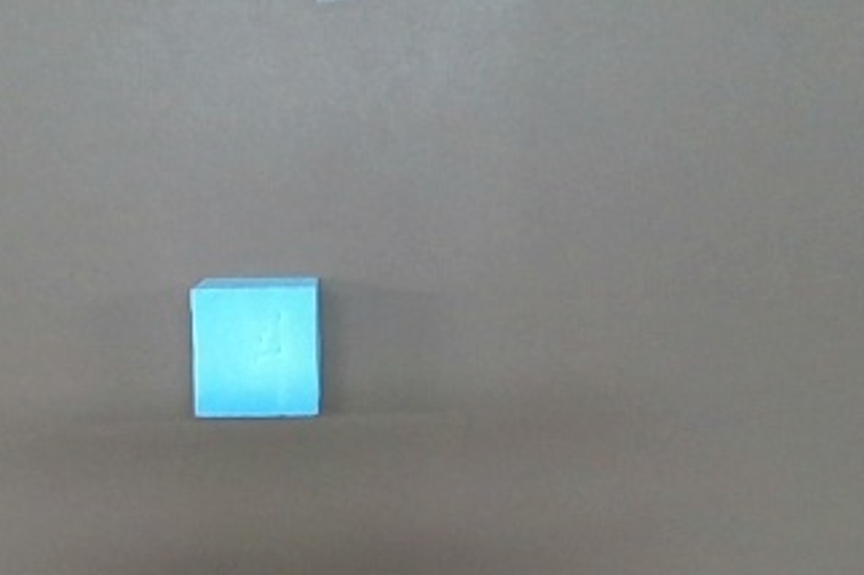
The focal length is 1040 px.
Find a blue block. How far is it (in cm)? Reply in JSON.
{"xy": [255, 324], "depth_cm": 49.0}
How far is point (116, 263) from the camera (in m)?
0.527
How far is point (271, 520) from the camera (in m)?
0.552
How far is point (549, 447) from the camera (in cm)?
53.8
